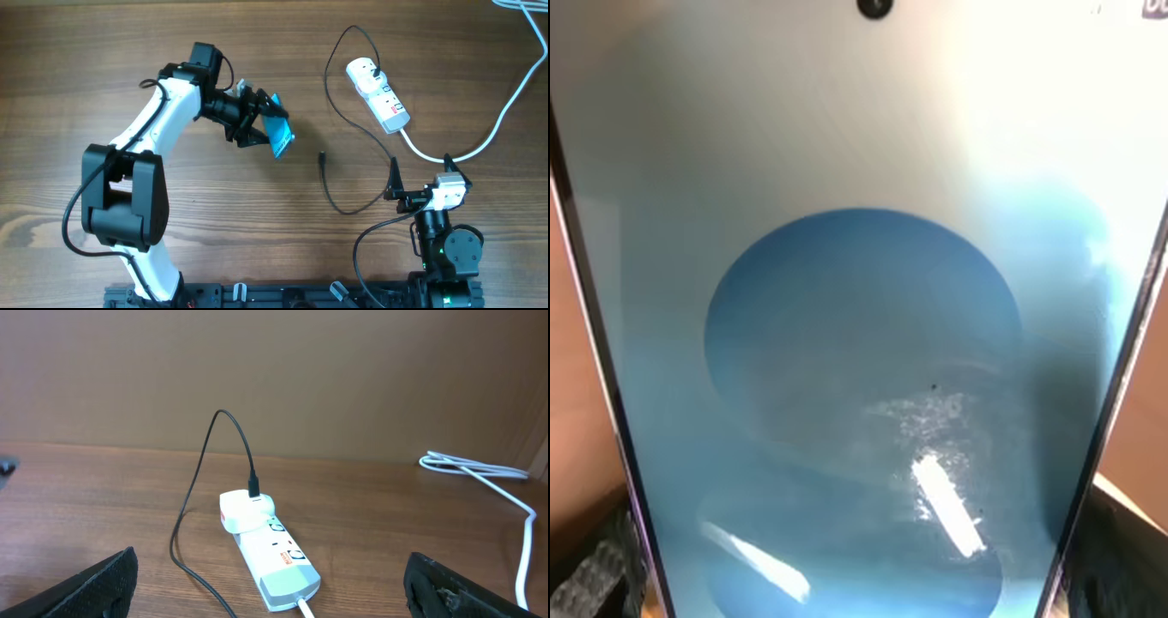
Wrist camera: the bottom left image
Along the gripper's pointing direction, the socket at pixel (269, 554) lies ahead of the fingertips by 17.9 centimeters.
